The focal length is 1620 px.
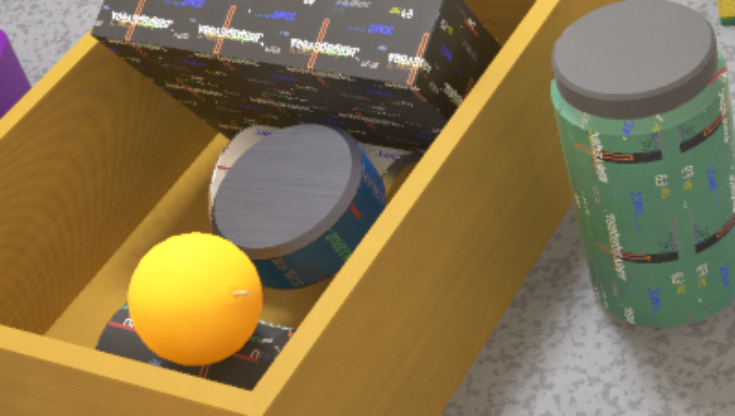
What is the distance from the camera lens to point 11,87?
3.601ft

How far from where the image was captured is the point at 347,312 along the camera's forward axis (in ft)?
2.373

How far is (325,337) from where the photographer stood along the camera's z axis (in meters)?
0.711

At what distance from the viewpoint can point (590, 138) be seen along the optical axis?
74.7 centimetres

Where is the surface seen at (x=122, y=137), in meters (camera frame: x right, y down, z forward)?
(-0.142, -0.041, 0.961)

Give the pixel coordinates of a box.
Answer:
[295,43]

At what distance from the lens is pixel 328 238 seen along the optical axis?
31.21 inches

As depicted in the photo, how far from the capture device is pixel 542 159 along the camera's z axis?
0.868m

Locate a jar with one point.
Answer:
(653, 161)

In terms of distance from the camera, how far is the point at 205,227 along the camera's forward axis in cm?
97.0

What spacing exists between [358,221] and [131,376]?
0.145m

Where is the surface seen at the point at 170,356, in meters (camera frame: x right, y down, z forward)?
(-0.090, 0.068, 0.761)

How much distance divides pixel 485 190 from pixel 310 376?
0.529 ft

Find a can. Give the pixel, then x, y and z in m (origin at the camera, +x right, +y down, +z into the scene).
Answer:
(299,203), at (-0.033, -0.002, 0.804)

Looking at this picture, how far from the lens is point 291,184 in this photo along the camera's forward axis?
2.671 feet
